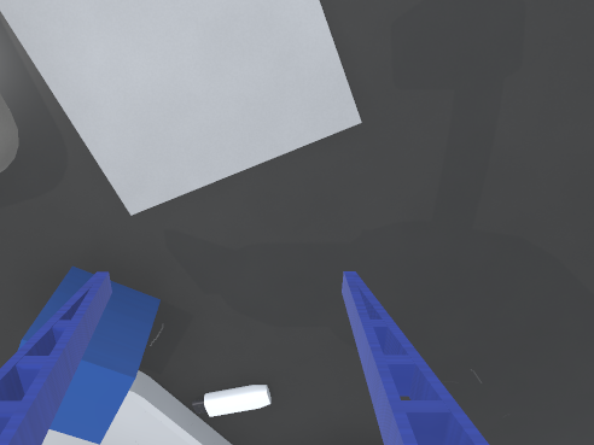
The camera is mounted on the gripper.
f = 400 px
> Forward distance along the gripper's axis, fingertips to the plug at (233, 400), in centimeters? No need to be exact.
Approximately 3 centimeters.
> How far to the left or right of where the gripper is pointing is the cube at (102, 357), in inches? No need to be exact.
Left by 2 inches.
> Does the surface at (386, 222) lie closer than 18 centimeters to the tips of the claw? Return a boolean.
True
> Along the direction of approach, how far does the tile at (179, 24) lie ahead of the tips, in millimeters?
Approximately 35 millimeters.
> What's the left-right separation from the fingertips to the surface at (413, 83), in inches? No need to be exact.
Right by 3 inches.
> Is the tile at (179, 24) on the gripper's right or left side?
Left.
